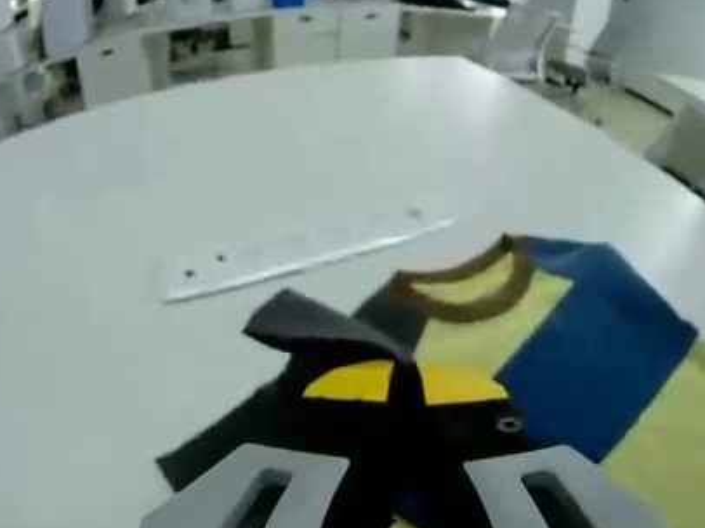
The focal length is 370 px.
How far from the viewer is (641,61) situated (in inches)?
115.59

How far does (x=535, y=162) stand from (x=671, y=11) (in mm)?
4632

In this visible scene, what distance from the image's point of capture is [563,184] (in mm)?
418

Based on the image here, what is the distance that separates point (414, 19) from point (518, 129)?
3007mm

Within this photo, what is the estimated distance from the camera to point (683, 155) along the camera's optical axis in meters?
1.36

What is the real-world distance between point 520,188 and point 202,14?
1967 millimetres

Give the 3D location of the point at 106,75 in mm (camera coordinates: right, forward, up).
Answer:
(-1378, 1477, 921)

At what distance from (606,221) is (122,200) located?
0.59 m

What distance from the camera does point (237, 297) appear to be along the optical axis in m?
0.29

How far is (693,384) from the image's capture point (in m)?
0.20

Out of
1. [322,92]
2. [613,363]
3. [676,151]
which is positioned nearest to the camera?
[613,363]

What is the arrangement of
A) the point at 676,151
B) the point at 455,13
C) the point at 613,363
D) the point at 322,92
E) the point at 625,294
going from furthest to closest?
the point at 455,13 → the point at 676,151 → the point at 322,92 → the point at 625,294 → the point at 613,363

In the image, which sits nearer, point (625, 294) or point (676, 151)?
point (625, 294)

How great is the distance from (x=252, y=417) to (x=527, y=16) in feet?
8.13

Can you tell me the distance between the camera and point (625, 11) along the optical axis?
9.078 ft

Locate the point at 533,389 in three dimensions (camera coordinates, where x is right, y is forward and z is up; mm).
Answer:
(122, 225, -92)

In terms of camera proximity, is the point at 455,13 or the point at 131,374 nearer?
the point at 131,374

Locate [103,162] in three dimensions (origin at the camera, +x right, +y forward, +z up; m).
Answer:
(-0.384, 0.452, 0.133)

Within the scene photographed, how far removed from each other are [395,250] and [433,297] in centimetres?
6.6

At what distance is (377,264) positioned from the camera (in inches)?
12.73

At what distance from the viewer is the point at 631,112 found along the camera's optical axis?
9.662 feet

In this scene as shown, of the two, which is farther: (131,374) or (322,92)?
(322,92)

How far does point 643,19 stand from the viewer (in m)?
2.63
